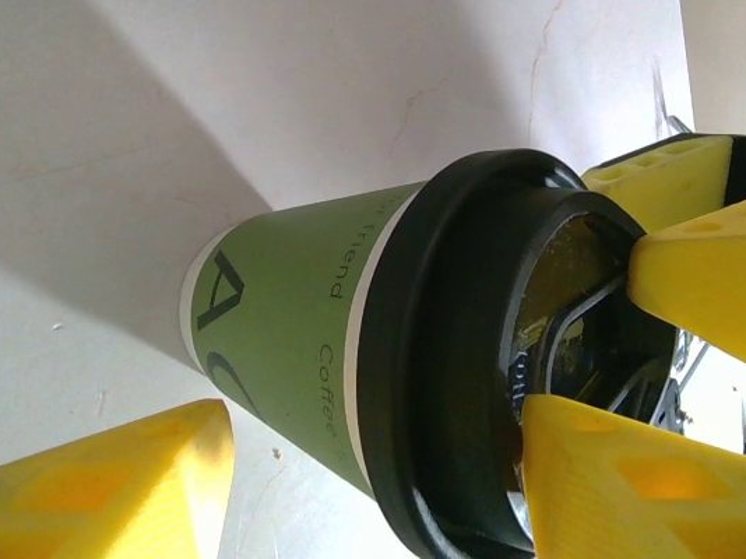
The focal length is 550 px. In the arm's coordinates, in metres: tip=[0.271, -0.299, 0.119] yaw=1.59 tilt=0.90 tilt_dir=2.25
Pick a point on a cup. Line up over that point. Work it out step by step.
Cup: pixel (299, 323)
Spot straight below the gripper: (371, 427)
Offset right in the image ≈ 0.002 m
Offset up in the image ≈ 0.016 m
Image right, in the arm's axes = (cos(yaw), sin(yaw)) = (cos(1.59), sin(1.59)) = (-0.019, 1.000)
Image up, in the arm's axes = (-sin(yaw), cos(yaw)) = (-1.000, -0.019)
Move = offset right * image right + offset up * image up = 0.002 * (-0.019, 1.000) + 0.016 * (-1.000, -0.019) = (-0.016, 0.002) m
Target = tip + move = (0.271, -0.299) + (-0.016, 0.002) = (0.255, -0.297) m
Length of the move = sqrt((-0.016)^2 + 0.002^2) = 0.016 m
Already lined up (within 0.02 m)? 0.016 < 0.02, so yes
